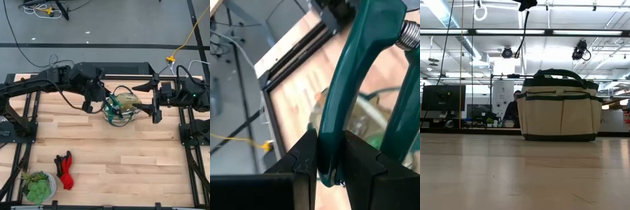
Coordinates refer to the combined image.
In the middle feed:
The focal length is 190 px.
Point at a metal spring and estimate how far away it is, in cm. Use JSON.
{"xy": [410, 34], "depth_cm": 8.2}
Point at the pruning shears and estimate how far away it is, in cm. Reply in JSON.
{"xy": [412, 96], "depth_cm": 8.6}
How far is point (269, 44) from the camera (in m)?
2.272
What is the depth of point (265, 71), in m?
0.740
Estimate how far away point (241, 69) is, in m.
2.526
